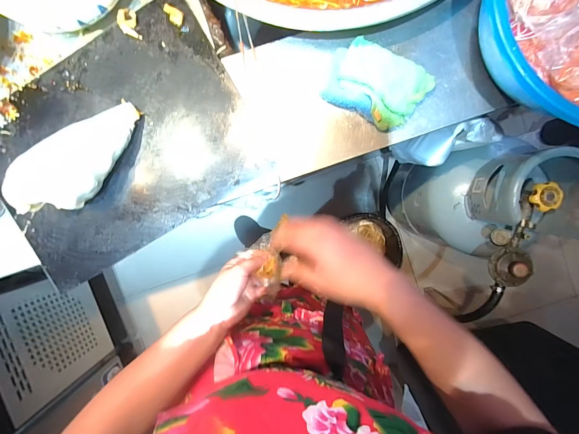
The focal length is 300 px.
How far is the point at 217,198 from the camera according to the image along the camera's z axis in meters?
0.456

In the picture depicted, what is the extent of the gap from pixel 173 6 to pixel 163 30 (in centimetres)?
3.6

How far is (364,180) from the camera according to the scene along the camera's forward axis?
1263mm

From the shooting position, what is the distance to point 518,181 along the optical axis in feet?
1.863

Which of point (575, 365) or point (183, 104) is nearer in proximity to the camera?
point (183, 104)

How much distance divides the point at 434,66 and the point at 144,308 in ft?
4.536

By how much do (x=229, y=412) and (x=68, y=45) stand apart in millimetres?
567

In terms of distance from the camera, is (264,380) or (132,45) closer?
(264,380)

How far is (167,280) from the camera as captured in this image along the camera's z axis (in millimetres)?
1366

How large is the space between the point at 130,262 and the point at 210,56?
1.123m

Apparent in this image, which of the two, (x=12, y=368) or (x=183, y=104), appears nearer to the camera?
(x=183, y=104)

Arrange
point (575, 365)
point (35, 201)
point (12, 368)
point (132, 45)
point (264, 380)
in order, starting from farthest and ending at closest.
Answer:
point (12, 368) > point (575, 365) > point (132, 45) > point (35, 201) > point (264, 380)

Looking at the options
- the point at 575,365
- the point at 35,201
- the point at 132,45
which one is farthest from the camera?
the point at 575,365

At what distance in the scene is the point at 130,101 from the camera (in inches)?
17.41

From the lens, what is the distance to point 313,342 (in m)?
0.428

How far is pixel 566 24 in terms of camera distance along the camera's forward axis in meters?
0.373

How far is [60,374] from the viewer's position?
36.10 inches

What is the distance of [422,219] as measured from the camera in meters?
0.845

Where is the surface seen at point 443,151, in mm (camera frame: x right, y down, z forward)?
(316, -136, 621)

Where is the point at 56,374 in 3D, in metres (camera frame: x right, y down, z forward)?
(-0.699, 0.472, 0.904)

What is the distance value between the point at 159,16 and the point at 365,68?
1.017 ft

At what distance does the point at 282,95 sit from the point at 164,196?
240 mm

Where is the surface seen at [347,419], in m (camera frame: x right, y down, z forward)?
(0.042, 0.146, 0.218)
